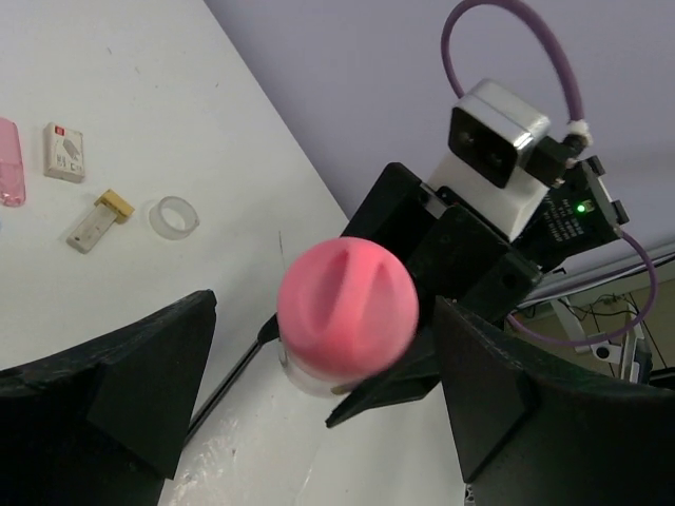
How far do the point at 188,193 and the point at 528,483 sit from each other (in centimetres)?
52.1

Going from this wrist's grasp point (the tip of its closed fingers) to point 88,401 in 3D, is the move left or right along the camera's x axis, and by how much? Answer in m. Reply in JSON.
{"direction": "left", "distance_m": 0.039}

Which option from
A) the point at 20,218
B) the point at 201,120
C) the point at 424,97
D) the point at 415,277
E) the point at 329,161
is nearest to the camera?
the point at 415,277

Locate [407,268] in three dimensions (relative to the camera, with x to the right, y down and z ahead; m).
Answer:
(0.041, 0.007, 0.243)

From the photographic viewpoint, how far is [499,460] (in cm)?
8.5

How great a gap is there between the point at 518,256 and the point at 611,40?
1.937 ft

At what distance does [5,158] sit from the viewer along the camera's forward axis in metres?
0.361

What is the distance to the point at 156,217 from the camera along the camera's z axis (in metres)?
0.467

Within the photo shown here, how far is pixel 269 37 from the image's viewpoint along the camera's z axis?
0.770 m

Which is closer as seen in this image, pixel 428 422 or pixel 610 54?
pixel 610 54

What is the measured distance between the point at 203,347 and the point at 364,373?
0.180 feet

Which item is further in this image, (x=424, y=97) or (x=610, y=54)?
(x=424, y=97)

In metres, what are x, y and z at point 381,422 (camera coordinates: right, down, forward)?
(0.070, 0.265, 0.662)

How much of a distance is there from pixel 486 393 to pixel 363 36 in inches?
29.62

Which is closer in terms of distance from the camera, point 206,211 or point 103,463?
point 103,463

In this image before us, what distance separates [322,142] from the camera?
0.830 metres

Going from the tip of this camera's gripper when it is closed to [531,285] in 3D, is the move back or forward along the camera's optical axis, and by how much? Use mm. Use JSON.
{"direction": "forward", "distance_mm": 49}

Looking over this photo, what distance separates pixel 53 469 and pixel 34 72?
50.1cm

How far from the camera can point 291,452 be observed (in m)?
0.490

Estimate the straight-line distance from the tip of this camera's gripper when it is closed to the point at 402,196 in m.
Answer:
0.102

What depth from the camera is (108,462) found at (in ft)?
0.268

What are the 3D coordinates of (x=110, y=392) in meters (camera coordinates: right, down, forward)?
(-0.045, 0.027, 0.082)

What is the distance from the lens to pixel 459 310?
0.123m

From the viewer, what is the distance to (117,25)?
547 mm

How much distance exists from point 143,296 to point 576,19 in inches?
27.42

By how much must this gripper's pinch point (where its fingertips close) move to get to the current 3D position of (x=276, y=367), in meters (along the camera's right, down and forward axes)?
(-0.071, 0.124, 0.376)

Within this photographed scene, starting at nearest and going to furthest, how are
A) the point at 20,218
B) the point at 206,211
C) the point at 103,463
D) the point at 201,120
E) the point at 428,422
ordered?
the point at 103,463 → the point at 20,218 → the point at 206,211 → the point at 201,120 → the point at 428,422
